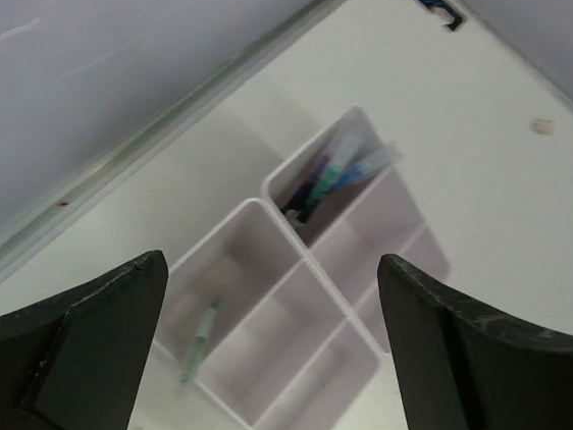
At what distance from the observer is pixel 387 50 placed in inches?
17.82

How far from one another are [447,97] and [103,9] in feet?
1.18

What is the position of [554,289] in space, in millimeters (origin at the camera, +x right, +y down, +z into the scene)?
(280, 78, 414)

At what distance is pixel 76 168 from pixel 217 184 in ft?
0.44

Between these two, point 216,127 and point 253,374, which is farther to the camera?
point 216,127

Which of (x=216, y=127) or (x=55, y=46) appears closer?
(x=55, y=46)

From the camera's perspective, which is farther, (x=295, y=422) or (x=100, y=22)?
(x=295, y=422)

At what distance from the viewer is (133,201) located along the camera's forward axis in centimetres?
35.1

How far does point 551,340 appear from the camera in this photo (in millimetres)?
67

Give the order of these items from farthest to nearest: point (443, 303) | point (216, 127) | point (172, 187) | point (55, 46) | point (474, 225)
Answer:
point (474, 225)
point (216, 127)
point (172, 187)
point (55, 46)
point (443, 303)

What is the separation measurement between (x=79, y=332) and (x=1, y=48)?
8.29 inches

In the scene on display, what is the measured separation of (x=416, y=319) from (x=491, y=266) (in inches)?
13.66

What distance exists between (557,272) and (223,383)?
14.18 inches

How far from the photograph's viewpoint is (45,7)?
0.732ft

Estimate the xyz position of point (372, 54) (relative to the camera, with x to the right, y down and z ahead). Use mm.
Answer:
(97, -180, 447)

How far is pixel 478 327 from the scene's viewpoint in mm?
78

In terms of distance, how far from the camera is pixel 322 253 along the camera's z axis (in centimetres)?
36.8

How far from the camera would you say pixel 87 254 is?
1.087ft

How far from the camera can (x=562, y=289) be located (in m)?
0.42

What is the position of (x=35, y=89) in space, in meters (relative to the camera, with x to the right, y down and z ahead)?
(-0.166, -0.083, 0.262)

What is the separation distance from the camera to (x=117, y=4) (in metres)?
0.26

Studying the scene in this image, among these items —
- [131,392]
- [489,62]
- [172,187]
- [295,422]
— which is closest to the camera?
[131,392]

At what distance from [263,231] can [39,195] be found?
23.3 cm
